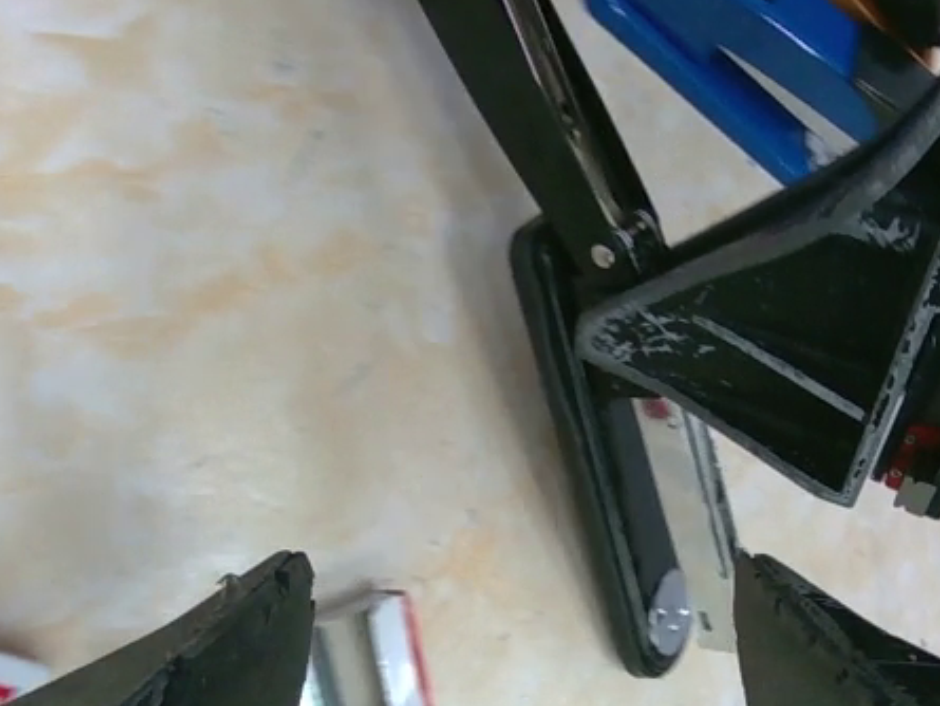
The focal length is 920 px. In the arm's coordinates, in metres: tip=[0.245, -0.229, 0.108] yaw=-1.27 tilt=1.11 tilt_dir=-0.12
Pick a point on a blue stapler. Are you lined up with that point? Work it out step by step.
Blue stapler: at (788, 70)
Spot straight below the gripper: (270, 566)
Gap right in the picture ≈ 0.160 m
Gap up in the picture ≈ 0.166 m
Picture right, in the arm's axes = (cos(yaw), sin(yaw)) = (cos(-1.27), sin(-1.27)) = (0.296, -0.955)
Picture up, in the arm's axes = (-sin(yaw), cos(yaw)) = (0.955, 0.296)
Move = gap right × picture right + gap up × picture up = 0.160 × (0.296, -0.955) + 0.166 × (0.955, 0.296) = (0.206, -0.104) m
New position = tip + move = (0.245, -0.229) + (0.206, -0.104) = (0.451, -0.333) m
Length of the move = √(0.206² + (-0.104)²) = 0.231 m
Lined up (within 0.02 m)? 0.231 ≥ 0.02, so no
